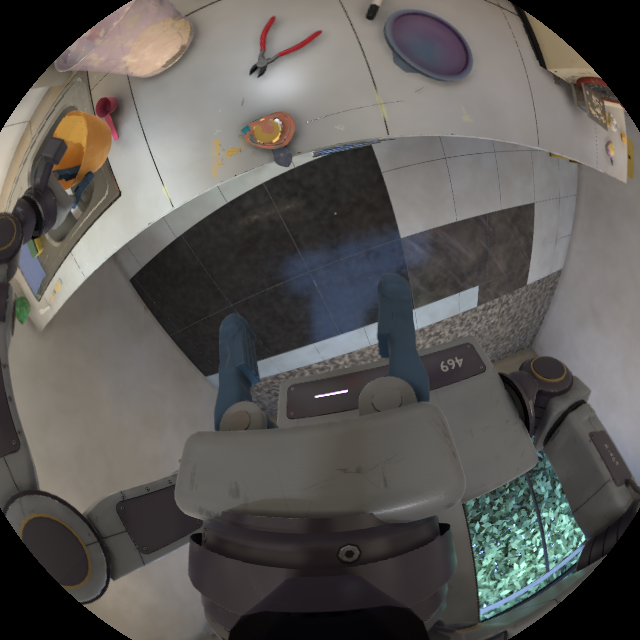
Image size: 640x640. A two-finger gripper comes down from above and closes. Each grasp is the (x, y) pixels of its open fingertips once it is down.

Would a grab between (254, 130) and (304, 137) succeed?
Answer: No

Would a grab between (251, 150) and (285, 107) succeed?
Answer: Yes

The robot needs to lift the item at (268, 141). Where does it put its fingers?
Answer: [[259, 154], [298, 115]]

